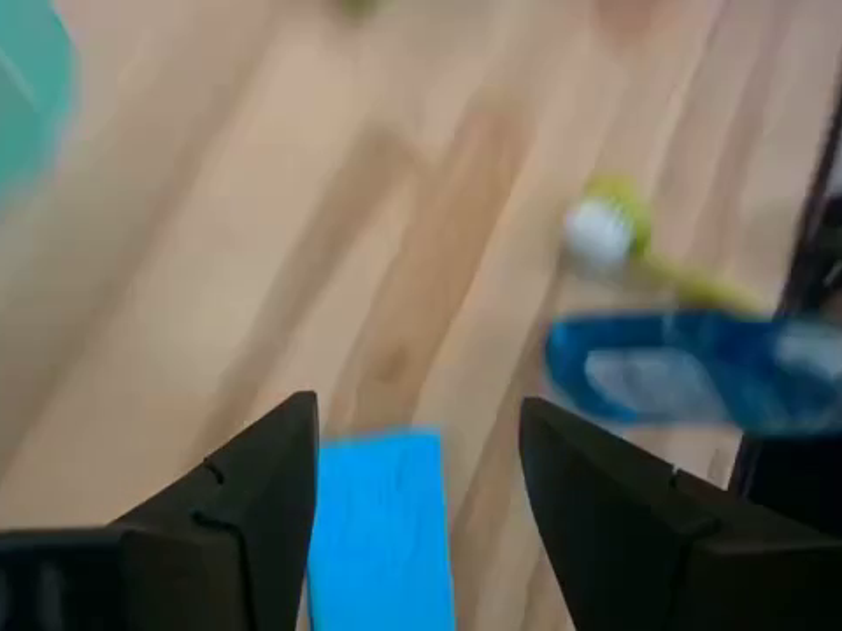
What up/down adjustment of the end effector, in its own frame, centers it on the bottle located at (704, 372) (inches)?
down: 1.6 in
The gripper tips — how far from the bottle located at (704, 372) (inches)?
6.5 in
